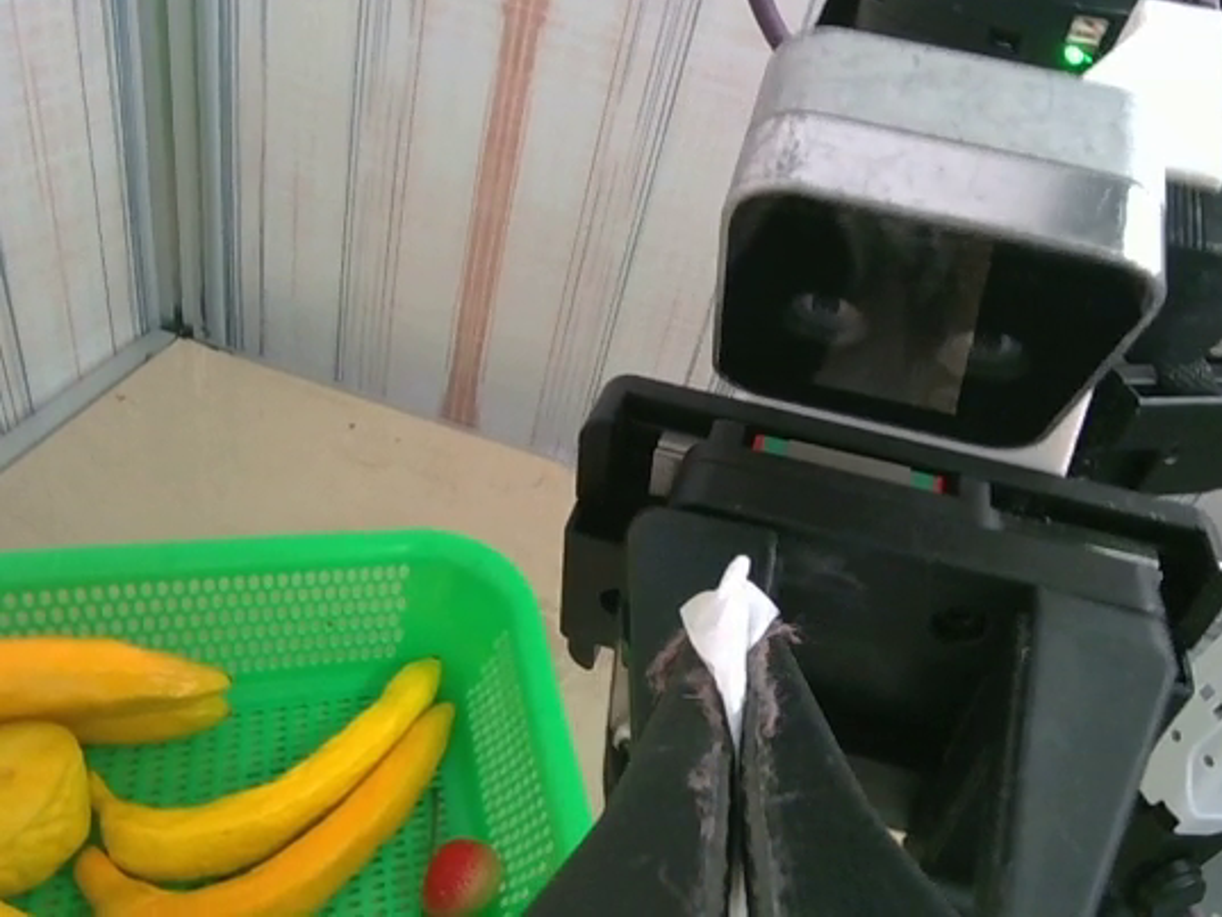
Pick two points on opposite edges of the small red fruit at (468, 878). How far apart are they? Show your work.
Actual span ≈ 3.6 cm
Endpoints: (426, 878), (499, 878)
Span in pixels = 499 − 426 = 73 px
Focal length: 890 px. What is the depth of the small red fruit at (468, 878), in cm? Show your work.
Depth = focal length × actual span ÷ span in pixels = 890 × 3.6 ÷ 73 = 43.9 cm
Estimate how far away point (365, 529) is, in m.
0.645
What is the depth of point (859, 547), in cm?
11.9
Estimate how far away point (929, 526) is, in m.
0.123
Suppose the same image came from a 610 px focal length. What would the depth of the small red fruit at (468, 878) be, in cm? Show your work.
Depth = focal length × actual span ÷ span in pixels = 610 × 3.6 ÷ 73 = 30.1 cm
